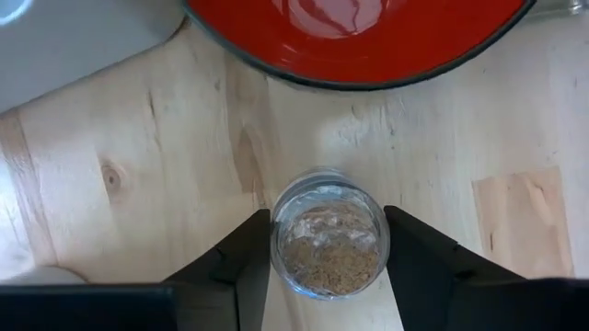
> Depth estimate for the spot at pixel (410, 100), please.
about 14.0cm
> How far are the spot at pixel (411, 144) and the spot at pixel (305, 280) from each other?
about 8.7cm
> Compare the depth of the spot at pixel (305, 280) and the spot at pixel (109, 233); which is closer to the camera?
the spot at pixel (305, 280)
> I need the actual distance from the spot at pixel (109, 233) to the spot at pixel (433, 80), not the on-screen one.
about 17.2cm
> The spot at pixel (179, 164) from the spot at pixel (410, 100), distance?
about 11.3cm
